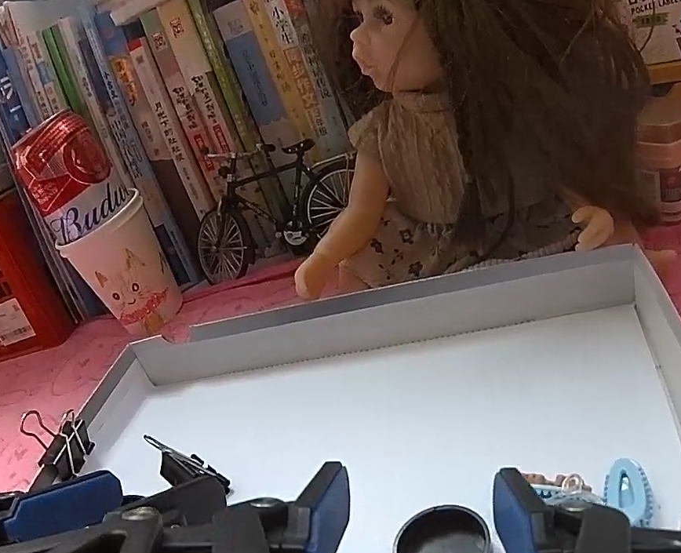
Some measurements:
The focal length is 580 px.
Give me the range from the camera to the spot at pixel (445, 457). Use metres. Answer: 0.226 m
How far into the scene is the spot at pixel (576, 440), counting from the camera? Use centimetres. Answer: 20.9 cm
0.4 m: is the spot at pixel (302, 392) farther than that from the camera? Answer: no
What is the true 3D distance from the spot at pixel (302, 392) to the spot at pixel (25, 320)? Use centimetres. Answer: 36.0 cm
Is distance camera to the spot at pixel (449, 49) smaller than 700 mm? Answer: yes
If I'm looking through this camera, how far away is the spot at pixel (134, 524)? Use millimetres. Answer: 84 mm
